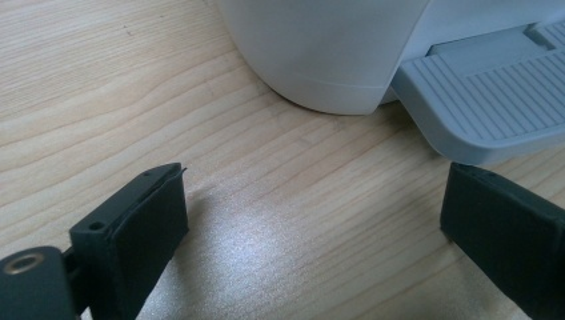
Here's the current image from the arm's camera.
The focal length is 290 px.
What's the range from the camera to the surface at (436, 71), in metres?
approx. 0.093 metres
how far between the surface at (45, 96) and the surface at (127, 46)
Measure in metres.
approx. 0.042 metres
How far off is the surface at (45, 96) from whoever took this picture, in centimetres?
approx. 12.6 centimetres
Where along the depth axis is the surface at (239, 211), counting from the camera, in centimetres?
approx. 10.3 centimetres
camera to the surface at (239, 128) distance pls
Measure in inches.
approx. 4.6 inches
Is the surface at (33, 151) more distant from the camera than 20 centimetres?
no
